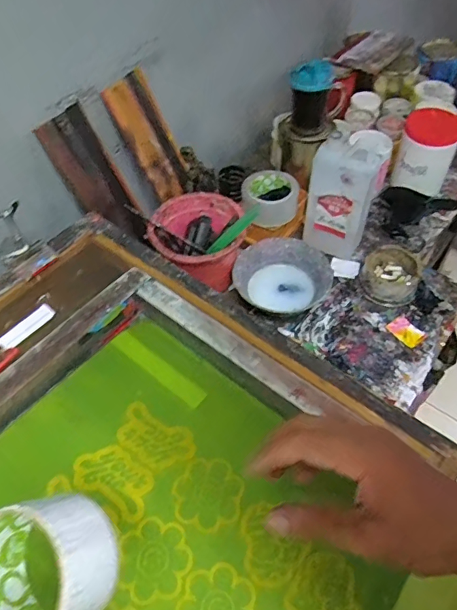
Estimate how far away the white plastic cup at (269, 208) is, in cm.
85.4
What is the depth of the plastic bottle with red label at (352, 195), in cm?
78.5
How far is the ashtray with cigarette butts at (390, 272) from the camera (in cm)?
79.4
